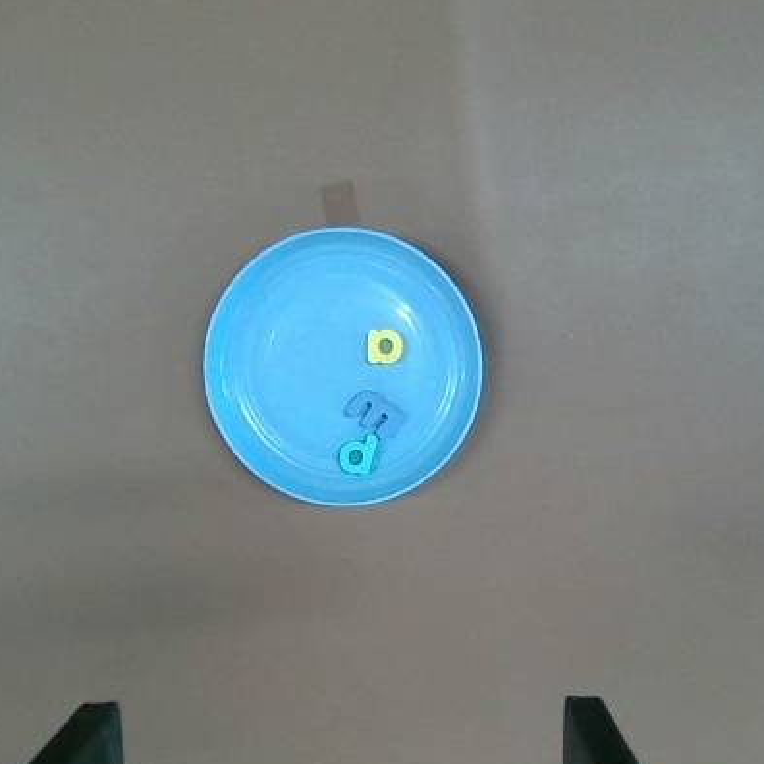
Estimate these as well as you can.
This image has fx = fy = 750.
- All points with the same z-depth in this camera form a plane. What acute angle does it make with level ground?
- 5 degrees
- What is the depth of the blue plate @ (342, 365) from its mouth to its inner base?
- 1.8 cm
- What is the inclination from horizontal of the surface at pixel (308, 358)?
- 2 degrees
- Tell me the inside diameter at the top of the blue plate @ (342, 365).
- 18.5 cm
